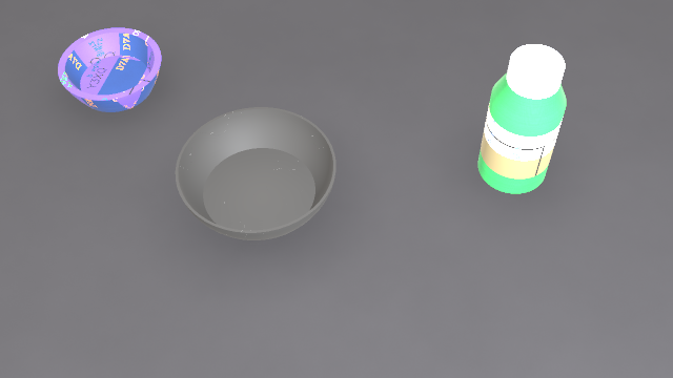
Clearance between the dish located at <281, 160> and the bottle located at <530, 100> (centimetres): 9.1 centimetres
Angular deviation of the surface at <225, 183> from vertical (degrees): 90°
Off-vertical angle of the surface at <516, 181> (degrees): 1°
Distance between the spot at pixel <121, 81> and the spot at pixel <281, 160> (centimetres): 13.3 centimetres
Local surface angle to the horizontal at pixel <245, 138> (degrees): 57°
